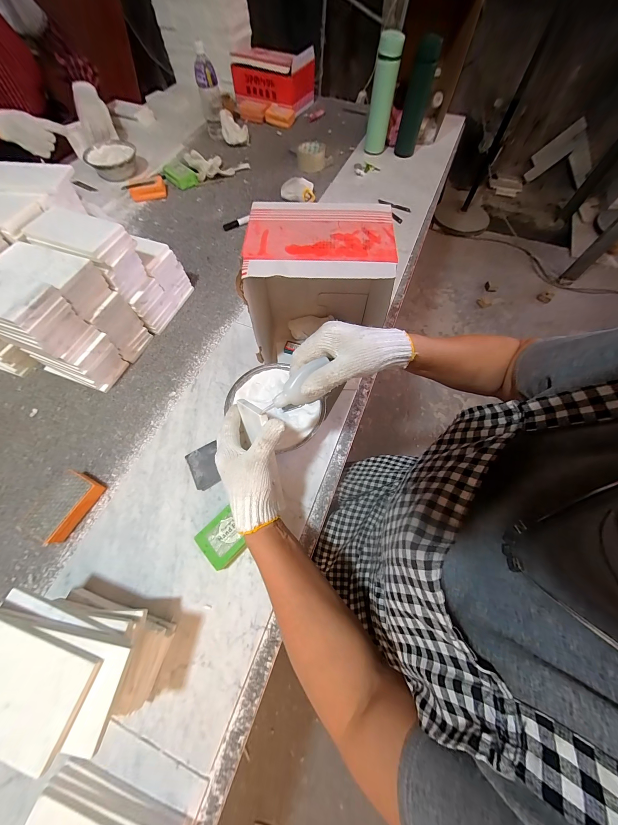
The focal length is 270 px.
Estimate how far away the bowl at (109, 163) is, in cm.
83.1
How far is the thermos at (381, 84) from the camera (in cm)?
79.4
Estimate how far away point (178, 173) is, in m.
0.817
